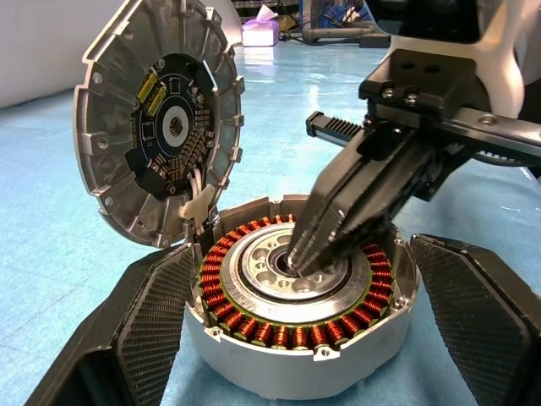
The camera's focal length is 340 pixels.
> the housing @ (300,316) vs the point at (265,257), which is further away
point at (265,257)
> the point at (211,356) vs the point at (274,34), which is further away
point at (274,34)
> the silver hub @ (292,275) vs the point at (270,107), which is further away
point at (270,107)
> the point at (184,295) vs the lid @ (161,127), which is further away
lid @ (161,127)
> the point at (187,284) vs the point at (403,189), which is further away
point at (403,189)
> Distance from the point at (403,189) to the point at (265,257)? Use centimeters. Number only.
5.9
